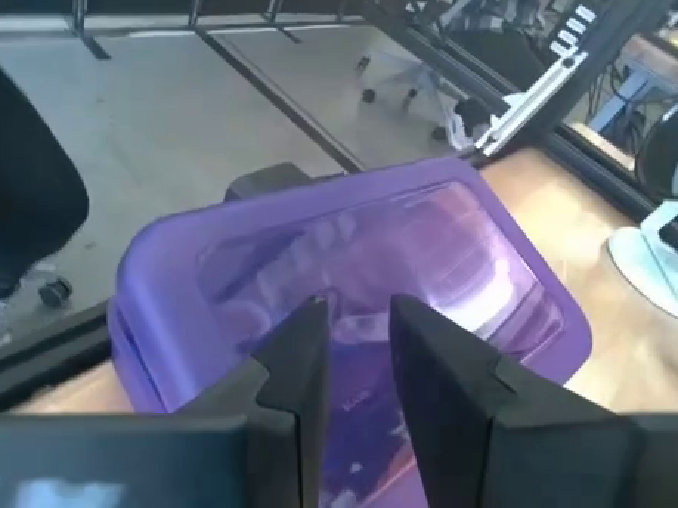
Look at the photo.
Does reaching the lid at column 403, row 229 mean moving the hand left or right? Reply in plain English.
The lid at column 403, row 229 is positioned to the gripper's right.
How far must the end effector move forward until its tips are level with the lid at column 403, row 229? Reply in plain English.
The approach depth from the fingertips to the lid at column 403, row 229 is about 9.5 cm.
